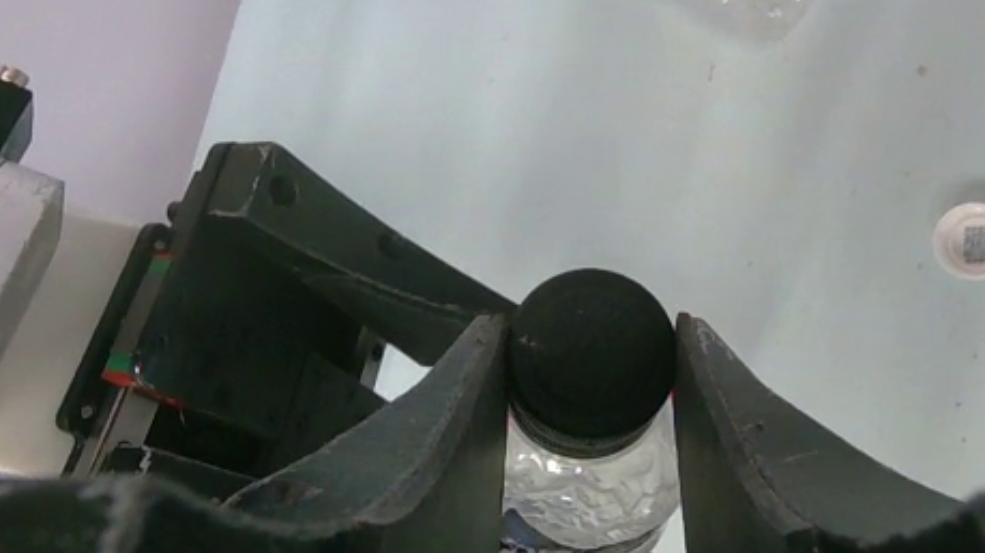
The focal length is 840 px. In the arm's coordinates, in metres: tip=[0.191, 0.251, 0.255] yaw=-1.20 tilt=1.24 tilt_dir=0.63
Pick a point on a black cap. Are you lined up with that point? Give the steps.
Black cap: pixel (593, 337)
Spot straight below the gripper: (592, 339)
Error right in the picture: about 0.008 m
Error up in the picture: about -0.002 m
Picture right, in the arm's axes = (cos(yaw), sin(yaw)) = (cos(-1.20), sin(-1.20)) = (0.362, -0.932)
Picture up, in the arm's axes = (-sin(yaw), cos(yaw)) = (0.932, 0.362)
Move = error right * picture right + error up * picture up = 0.008 * (0.362, -0.932) + (-0.002) * (0.932, 0.362) = (0.001, -0.008) m
New position = tip + move = (0.191, 0.251) + (0.001, -0.008) = (0.192, 0.243) m
Distance to move = sqrt(0.001^2 + (-0.008)^2) = 0.008 m
Lined up (within 0.02 m)? 0.008 < 0.02, so yes
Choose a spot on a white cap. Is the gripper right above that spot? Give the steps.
White cap: pixel (973, 238)
Spot straight below the gripper: (592, 339)
Error right in the picture: about 0.016 m
Error up in the picture: about 0.068 m
Picture right, in the arm's axes = (cos(yaw), sin(yaw)) = (cos(-1.20), sin(-1.20)) = (0.362, -0.932)
Picture up, in the arm's axes = (-sin(yaw), cos(yaw)) = (0.932, 0.362)
Move = error right * picture right + error up * picture up = 0.016 * (0.362, -0.932) + 0.068 * (0.932, 0.362) = (0.069, 0.010) m
New position = tip + move = (0.191, 0.251) + (0.069, 0.010) = (0.260, 0.261) m
Distance to move = sqrt(0.069^2 + 0.010^2) = 0.070 m
Lined up (within 0.02 m)? 0.070 >= 0.02, so no
